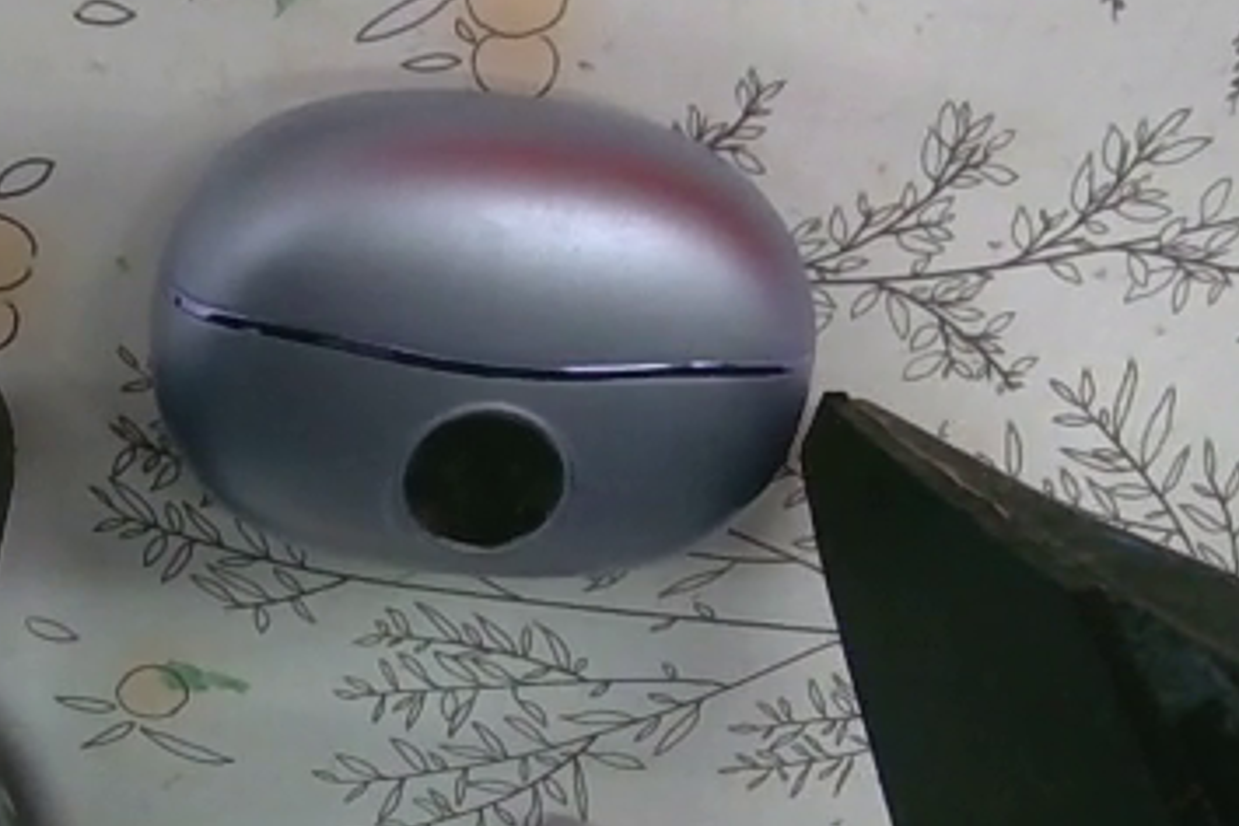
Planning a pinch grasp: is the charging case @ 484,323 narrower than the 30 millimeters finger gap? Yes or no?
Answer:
No
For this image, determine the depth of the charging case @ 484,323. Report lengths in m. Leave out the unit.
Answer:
0.120
